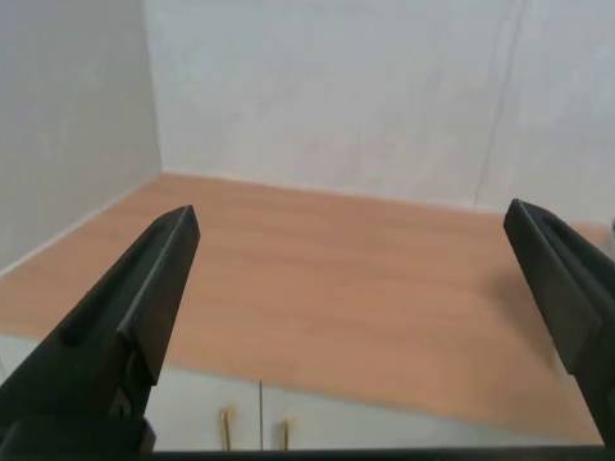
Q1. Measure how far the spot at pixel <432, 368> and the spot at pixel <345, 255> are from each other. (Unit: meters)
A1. 0.283 meters

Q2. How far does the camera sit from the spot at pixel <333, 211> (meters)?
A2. 0.927 meters

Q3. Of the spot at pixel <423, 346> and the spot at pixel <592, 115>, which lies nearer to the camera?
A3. the spot at pixel <423, 346>

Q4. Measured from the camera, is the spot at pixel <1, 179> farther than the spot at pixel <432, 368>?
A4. yes

